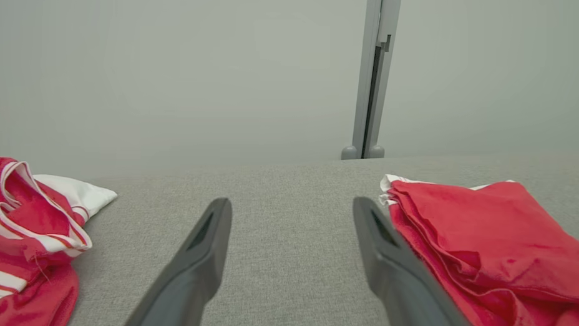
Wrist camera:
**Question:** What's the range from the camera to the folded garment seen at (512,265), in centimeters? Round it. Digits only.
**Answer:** 18

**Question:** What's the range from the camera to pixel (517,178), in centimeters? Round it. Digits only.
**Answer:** 40

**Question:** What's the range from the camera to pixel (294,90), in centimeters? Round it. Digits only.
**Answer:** 73

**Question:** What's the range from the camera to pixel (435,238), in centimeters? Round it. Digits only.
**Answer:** 21

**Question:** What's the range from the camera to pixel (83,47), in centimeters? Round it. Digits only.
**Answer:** 65

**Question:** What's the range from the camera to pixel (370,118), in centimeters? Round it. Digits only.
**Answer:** 79

